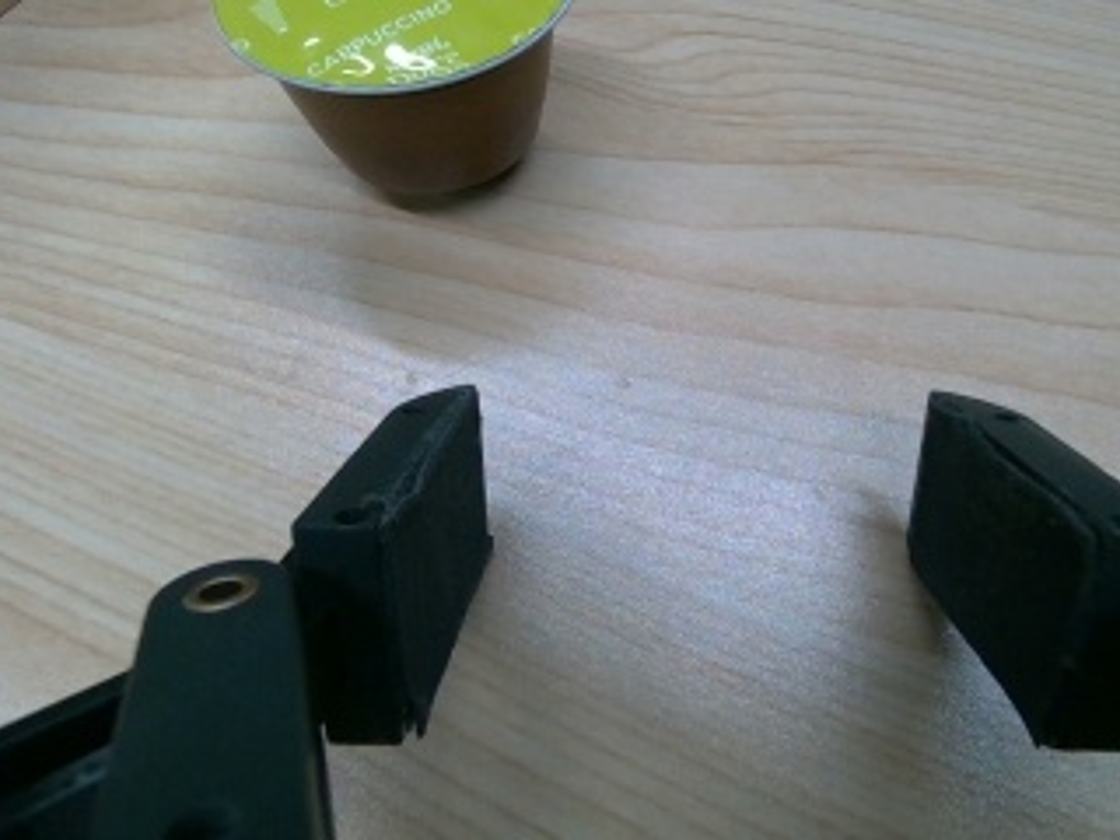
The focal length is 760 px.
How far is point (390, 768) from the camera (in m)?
0.094
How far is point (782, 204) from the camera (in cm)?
13.9
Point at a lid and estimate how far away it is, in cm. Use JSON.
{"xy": [334, 43], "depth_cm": 10.5}
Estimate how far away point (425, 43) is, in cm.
10.4
